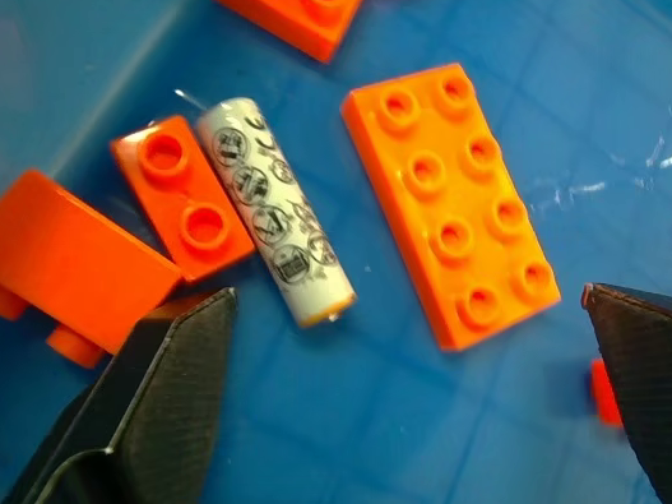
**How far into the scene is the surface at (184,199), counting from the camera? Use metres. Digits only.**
0.097

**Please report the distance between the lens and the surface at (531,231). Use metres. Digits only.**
0.121

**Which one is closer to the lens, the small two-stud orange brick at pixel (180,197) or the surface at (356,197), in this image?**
small two-stud orange brick at pixel (180,197)

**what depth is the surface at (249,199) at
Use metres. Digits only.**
0.101

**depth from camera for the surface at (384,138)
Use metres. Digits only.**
0.115

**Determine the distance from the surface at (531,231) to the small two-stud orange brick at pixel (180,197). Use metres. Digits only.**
0.081

